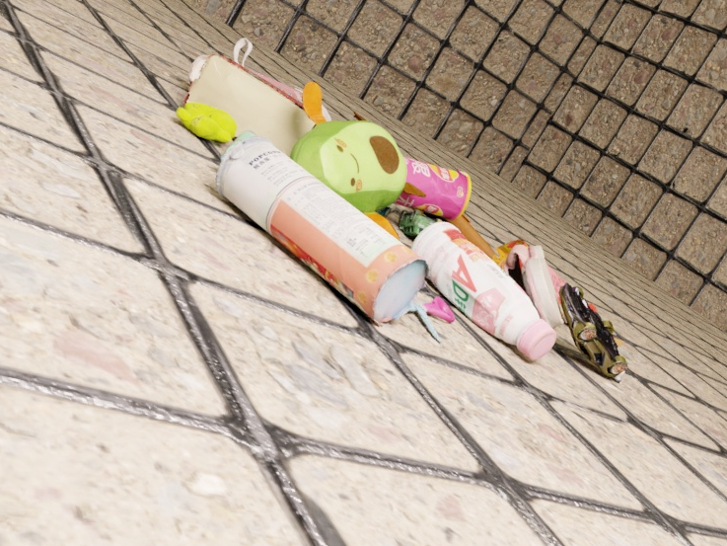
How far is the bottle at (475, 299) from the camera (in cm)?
100.4
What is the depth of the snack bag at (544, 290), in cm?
133.4
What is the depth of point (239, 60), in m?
1.22
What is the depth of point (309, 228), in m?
0.78
